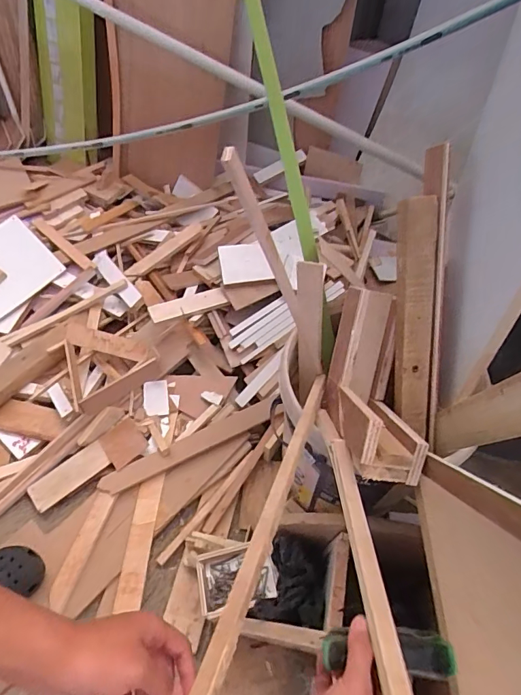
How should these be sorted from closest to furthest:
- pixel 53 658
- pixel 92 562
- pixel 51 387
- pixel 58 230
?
pixel 53 658 → pixel 92 562 → pixel 51 387 → pixel 58 230

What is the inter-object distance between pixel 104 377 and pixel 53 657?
72.7cm

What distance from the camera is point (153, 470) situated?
884mm

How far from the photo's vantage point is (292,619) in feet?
1.93

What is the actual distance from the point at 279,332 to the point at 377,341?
14.96 inches

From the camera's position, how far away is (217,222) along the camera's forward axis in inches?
52.06

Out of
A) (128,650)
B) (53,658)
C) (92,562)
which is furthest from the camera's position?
(92,562)

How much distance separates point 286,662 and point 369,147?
1.32 metres

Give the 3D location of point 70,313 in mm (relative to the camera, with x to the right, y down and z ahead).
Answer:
(-482, -87, 1090)

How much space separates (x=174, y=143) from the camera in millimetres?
1496

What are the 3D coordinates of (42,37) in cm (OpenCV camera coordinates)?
(-70.2, -99.8, 138.6)

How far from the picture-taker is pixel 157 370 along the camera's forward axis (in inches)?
37.26

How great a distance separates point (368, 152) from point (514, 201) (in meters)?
0.56

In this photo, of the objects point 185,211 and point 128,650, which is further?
point 185,211

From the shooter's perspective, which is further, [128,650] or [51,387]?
[51,387]

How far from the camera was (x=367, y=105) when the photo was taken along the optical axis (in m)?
1.43

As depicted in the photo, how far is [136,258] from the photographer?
49.37 inches

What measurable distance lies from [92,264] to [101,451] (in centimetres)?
51.3

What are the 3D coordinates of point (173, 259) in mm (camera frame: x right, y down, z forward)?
(-244, -248, 1212)

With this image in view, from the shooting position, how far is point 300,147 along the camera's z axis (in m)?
1.40

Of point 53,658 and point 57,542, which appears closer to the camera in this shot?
point 53,658

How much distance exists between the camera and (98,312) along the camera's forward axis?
3.552 feet

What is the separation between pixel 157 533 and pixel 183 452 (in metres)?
0.16
